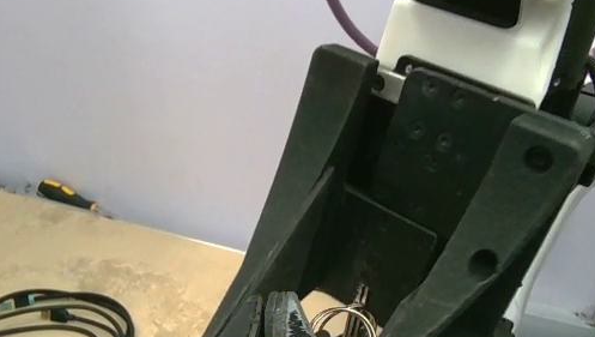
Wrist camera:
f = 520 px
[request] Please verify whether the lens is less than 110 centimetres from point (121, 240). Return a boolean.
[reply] True
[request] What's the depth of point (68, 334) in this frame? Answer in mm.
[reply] 568 millimetres.
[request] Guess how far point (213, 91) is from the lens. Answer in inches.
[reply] 30.2 inches.
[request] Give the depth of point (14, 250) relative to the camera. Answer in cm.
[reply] 70.4 centimetres.
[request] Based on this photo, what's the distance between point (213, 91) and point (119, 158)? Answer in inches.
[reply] 8.3 inches.
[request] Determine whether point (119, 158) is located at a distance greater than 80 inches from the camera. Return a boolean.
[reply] False
